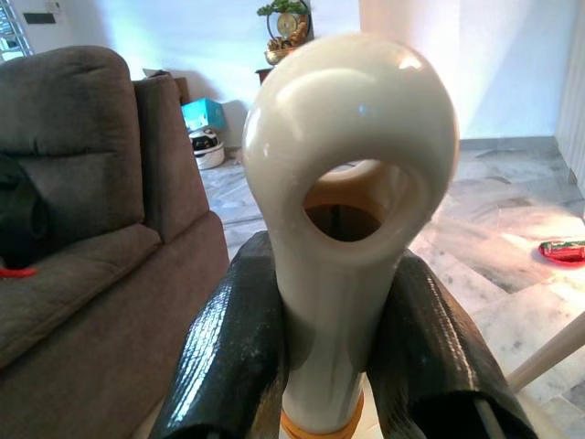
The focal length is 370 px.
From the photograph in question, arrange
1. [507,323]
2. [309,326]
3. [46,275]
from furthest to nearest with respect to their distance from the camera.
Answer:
[507,323]
[46,275]
[309,326]

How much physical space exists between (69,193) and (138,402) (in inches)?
19.47

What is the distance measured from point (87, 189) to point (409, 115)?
85.6 centimetres

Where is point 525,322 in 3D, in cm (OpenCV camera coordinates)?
(67.3, 30.8, 108.6)

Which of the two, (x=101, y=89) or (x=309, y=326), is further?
(x=101, y=89)

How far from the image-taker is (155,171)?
0.876 m

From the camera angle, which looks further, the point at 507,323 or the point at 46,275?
the point at 507,323

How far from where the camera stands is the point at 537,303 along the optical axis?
114.5 cm

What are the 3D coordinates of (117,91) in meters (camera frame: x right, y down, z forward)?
(-0.383, -0.272, 0.802)

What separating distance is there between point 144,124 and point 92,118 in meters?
0.110

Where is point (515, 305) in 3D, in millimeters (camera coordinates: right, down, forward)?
(682, 275, 1152)

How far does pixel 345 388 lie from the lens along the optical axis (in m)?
0.084

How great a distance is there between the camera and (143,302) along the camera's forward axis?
0.820 metres

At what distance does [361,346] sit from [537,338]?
1195 millimetres

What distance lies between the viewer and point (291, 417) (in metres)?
0.094

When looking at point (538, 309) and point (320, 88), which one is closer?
point (320, 88)

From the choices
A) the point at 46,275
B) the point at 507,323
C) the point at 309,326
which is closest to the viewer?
the point at 309,326

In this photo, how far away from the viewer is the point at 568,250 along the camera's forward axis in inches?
50.52

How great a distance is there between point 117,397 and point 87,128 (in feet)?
1.881

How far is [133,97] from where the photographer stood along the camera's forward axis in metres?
0.838

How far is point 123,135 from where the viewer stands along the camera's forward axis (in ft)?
2.655

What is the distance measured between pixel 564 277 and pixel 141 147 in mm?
1341

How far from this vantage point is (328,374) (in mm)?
78
